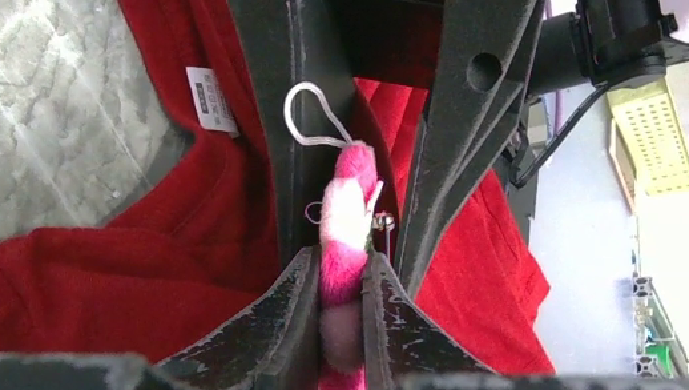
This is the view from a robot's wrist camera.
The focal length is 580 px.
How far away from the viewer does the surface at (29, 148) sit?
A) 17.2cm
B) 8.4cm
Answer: A
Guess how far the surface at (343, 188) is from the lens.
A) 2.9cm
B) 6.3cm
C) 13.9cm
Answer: C
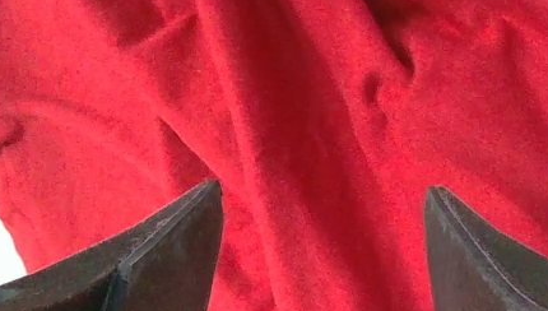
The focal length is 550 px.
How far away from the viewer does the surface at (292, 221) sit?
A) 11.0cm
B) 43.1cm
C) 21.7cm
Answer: C
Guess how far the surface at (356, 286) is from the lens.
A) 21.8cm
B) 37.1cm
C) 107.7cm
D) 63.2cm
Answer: A
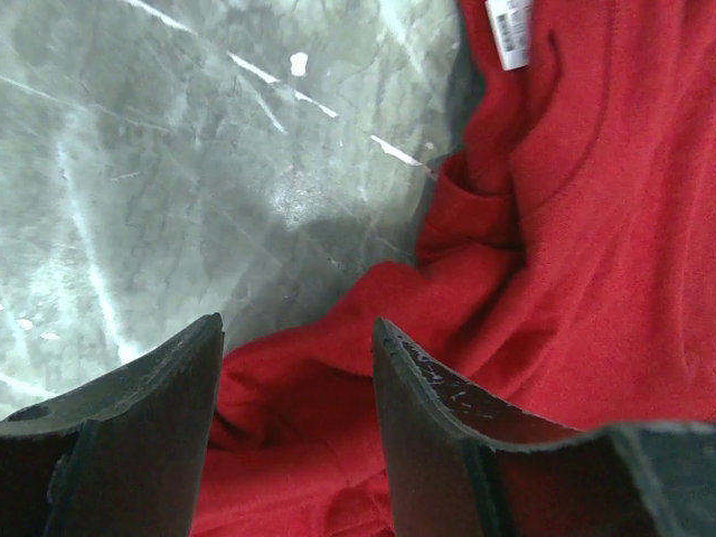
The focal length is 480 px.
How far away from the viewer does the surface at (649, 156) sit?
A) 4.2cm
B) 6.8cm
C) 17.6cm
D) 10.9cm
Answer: C
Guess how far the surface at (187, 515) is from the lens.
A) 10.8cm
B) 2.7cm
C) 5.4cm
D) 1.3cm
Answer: A
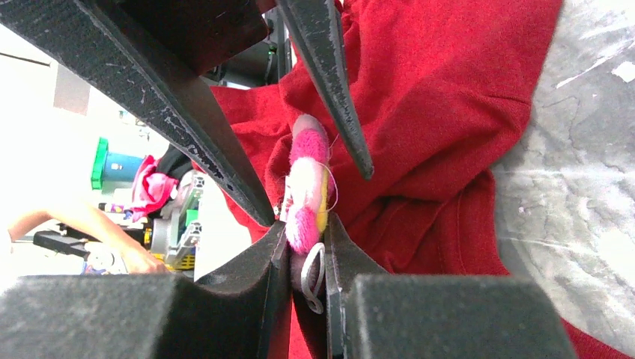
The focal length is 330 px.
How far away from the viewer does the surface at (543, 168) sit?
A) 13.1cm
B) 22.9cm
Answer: A
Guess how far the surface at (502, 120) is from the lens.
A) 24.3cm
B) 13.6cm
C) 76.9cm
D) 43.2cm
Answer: B
